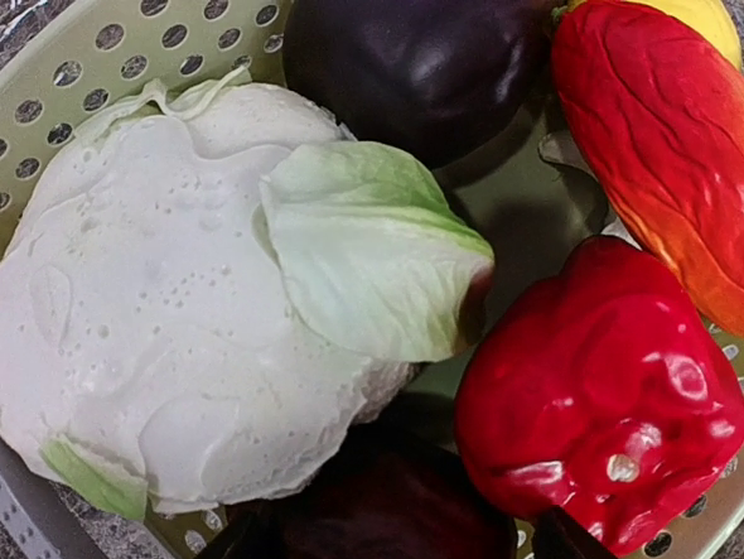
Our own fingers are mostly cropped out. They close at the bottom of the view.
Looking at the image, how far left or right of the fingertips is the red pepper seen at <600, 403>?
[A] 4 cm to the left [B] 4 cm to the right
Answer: B
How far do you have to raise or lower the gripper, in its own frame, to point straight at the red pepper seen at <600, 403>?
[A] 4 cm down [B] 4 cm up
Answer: B
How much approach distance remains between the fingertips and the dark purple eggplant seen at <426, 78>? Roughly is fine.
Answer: 4 cm
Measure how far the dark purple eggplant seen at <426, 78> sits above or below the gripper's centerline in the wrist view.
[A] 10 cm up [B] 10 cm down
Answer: A
